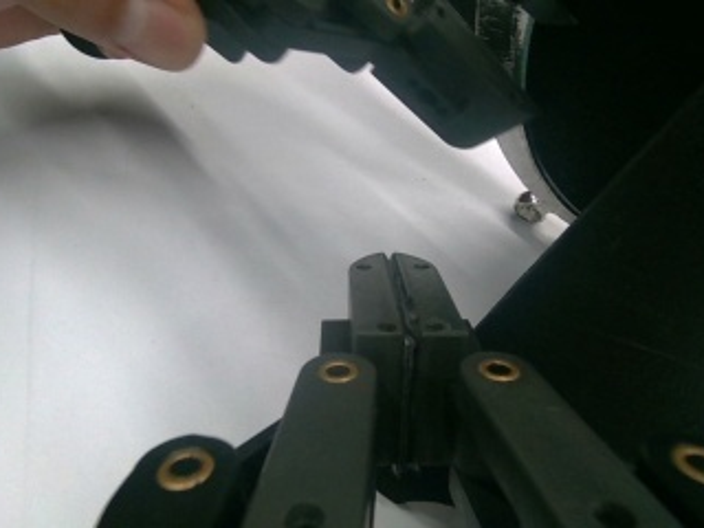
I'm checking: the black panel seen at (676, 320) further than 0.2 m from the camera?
Nope.
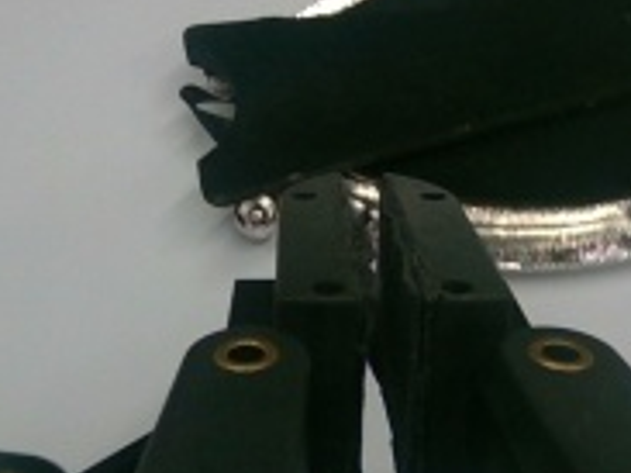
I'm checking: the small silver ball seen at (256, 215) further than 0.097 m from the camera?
Yep.
